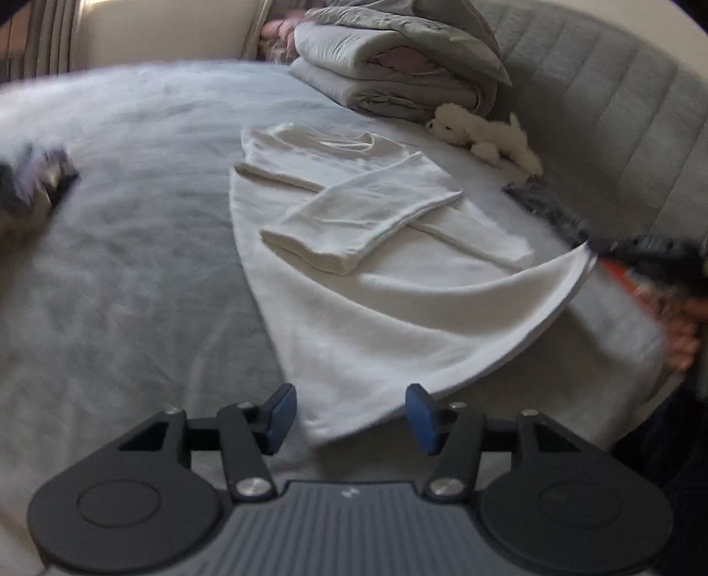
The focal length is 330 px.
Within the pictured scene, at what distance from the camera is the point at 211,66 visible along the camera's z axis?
100.1cm

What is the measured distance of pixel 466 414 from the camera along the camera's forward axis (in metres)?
0.093

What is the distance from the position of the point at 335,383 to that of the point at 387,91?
2.694 feet

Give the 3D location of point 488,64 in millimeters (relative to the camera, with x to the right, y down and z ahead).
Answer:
(388, -685, 667)

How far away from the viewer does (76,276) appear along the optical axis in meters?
0.189

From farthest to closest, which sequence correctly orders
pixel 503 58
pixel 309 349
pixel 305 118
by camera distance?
pixel 503 58
pixel 305 118
pixel 309 349

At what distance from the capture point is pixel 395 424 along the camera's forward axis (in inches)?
6.81

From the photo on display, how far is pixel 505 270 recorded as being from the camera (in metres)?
0.333

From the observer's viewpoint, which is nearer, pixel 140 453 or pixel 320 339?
pixel 140 453

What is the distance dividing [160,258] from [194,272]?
0.113 ft

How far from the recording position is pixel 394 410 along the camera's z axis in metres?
0.167

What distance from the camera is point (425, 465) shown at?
16.4cm

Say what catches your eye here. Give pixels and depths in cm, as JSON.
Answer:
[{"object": "white long-sleeved shirt", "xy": [354, 212], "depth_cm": 32.3}]

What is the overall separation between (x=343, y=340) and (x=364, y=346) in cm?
1.4

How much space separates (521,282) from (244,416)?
9.26 inches

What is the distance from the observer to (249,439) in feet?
0.258

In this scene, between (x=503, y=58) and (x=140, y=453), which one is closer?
(x=140, y=453)

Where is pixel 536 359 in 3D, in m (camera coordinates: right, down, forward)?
(0.161, 0.041, 0.249)
